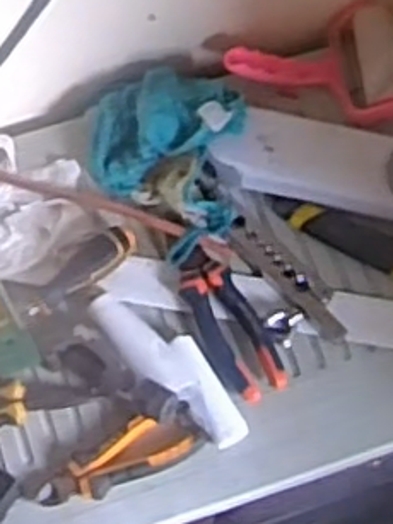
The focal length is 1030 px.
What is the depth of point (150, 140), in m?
0.907
